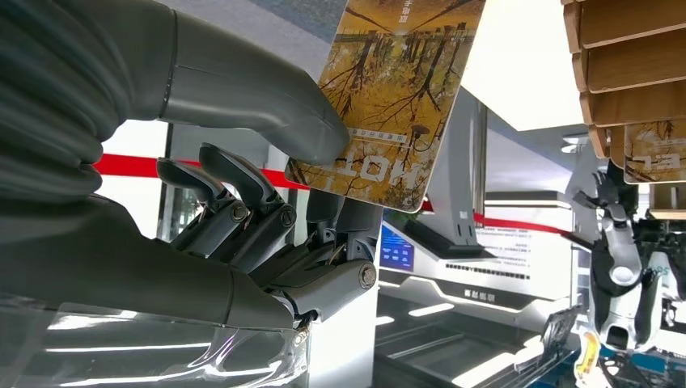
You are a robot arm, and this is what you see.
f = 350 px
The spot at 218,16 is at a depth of 1.634 metres.
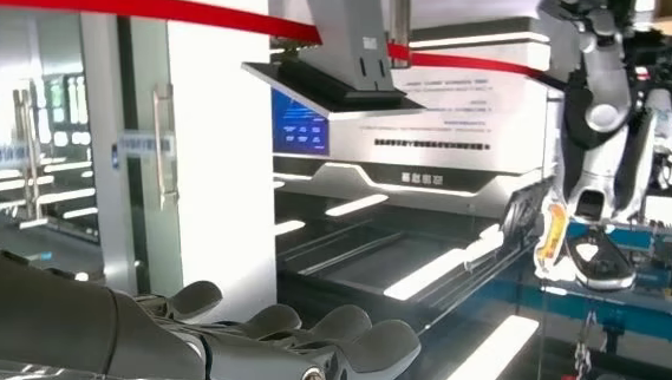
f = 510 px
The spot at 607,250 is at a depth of 1.934 metres.
